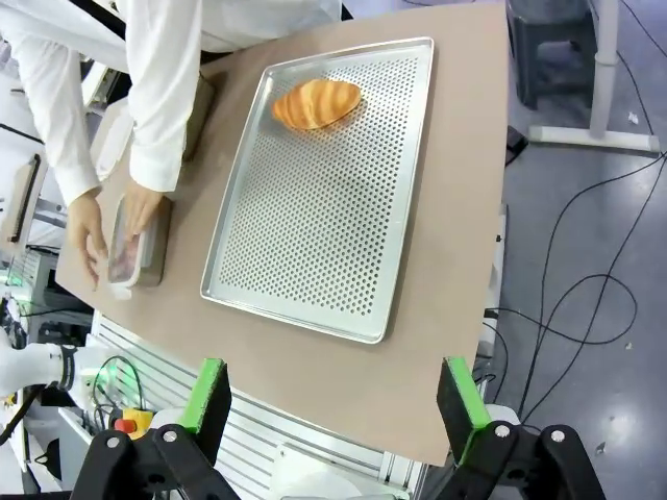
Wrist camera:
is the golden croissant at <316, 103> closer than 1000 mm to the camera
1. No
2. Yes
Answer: 2. Yes
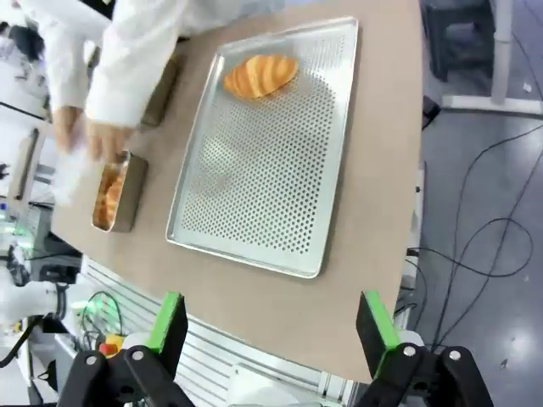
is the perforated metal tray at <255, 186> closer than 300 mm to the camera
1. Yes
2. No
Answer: 2. No
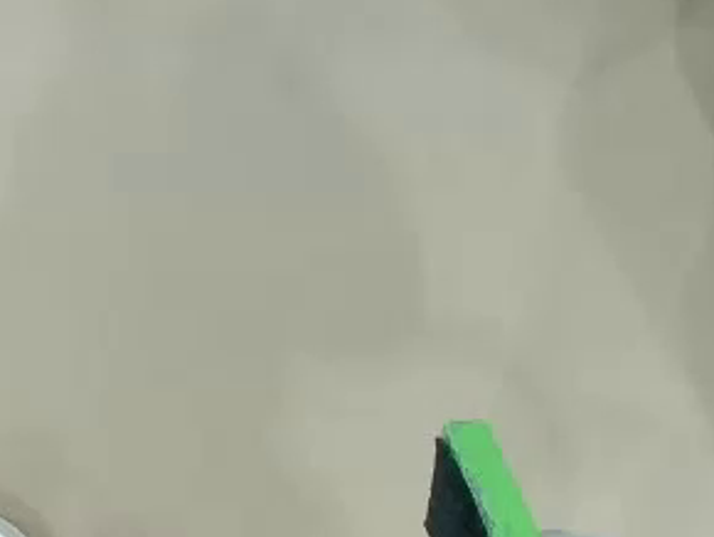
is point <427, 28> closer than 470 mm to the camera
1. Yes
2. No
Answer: 1. Yes
